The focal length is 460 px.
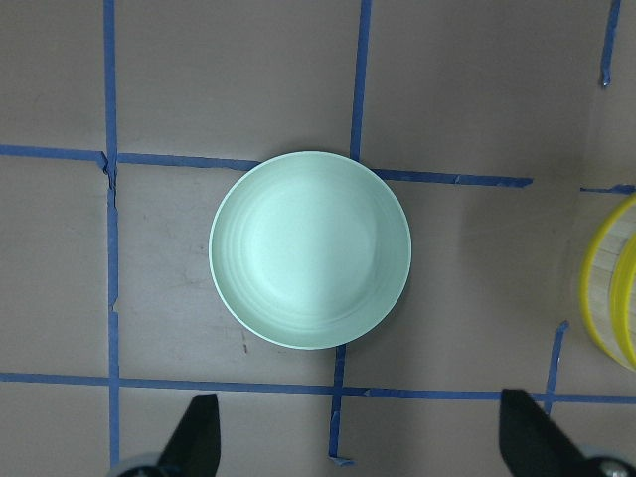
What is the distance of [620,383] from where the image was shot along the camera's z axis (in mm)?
524

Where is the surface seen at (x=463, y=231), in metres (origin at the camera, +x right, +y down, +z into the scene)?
(0.150, -0.010, 0.485)

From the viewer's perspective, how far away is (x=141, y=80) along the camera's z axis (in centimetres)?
44.6

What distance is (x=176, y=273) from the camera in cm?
48.1

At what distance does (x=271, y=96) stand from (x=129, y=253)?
216 millimetres

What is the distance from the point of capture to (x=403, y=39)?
450 millimetres

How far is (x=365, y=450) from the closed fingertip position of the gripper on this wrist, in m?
0.410

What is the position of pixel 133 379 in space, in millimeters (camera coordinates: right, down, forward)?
(-202, 150, 499)

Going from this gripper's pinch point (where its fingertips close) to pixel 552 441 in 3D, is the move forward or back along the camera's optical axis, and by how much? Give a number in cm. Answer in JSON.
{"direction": "back", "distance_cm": 4.4}

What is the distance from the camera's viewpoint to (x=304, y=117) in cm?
45.9

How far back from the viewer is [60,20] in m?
0.433

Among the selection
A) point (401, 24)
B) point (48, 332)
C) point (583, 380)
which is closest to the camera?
point (401, 24)

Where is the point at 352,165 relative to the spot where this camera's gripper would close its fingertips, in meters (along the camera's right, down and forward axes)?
(0.018, -0.130, 0.283)

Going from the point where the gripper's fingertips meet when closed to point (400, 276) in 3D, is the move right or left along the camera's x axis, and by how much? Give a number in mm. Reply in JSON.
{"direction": "right", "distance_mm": 69}

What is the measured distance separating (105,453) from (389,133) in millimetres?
466

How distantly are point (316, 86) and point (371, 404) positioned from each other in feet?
1.137

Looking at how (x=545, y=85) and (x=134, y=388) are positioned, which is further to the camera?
(x=134, y=388)

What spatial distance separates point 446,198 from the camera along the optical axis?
0.479 metres

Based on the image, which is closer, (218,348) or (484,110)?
(484,110)

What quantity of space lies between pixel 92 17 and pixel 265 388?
411 millimetres

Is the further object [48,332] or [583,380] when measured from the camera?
[583,380]

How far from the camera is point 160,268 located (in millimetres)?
479

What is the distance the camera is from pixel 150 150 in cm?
45.8

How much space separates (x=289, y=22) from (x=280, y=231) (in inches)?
7.97

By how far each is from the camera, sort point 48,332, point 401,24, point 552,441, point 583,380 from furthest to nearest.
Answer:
1. point 583,380
2. point 48,332
3. point 401,24
4. point 552,441

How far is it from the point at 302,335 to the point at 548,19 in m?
0.400

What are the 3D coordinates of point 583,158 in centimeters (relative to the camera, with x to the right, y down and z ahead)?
(27.3, -8.5, 47.7)
